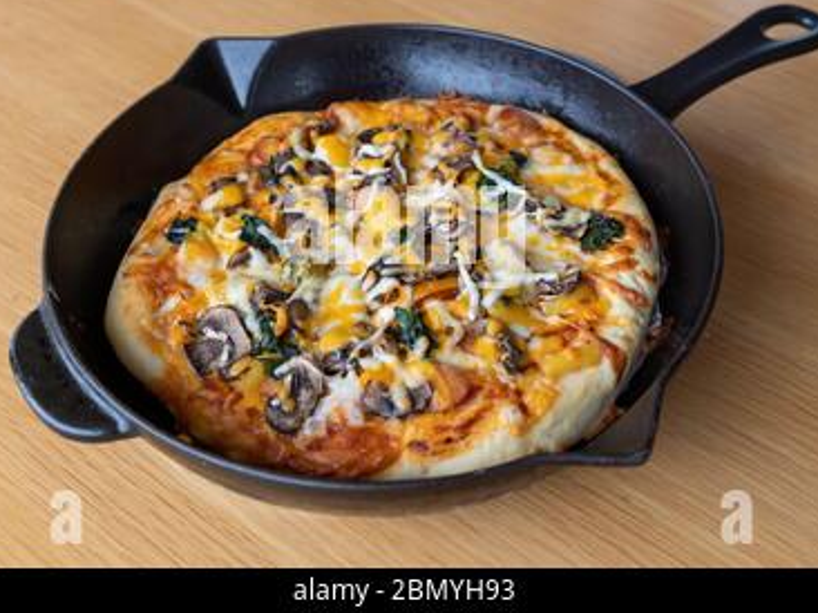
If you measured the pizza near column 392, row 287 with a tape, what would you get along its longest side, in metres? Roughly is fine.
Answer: 0.23 m.
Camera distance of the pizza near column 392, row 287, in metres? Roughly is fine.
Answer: 0.71 m.
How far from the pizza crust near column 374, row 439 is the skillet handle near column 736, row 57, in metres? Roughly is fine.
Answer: 0.24 m.
